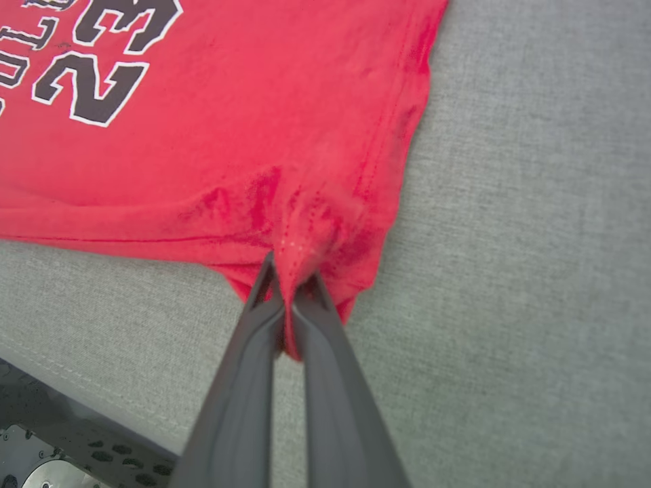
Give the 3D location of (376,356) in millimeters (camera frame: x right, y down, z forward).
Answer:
(19, 43, 130)

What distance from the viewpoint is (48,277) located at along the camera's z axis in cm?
16.0

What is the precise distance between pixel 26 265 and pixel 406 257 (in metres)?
0.200

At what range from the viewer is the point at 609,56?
0.500 feet

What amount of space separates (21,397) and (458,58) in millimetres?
571

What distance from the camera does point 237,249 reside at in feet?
0.442

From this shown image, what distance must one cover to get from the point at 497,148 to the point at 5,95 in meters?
0.285

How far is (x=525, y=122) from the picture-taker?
0.479ft

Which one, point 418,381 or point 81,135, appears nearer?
point 418,381

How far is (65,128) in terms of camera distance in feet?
0.554

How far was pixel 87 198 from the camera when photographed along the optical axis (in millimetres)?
156

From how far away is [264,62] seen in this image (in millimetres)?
165

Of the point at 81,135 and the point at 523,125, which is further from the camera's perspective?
the point at 81,135

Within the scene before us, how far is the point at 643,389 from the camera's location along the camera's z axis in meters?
0.118

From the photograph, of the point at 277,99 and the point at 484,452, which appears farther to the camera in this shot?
the point at 277,99

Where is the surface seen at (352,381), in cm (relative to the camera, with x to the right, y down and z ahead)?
(0.5, 2.6, 6.3)

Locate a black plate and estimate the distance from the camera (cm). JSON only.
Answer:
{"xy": [104, 453], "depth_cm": 34.9}

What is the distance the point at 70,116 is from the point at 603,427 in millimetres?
278
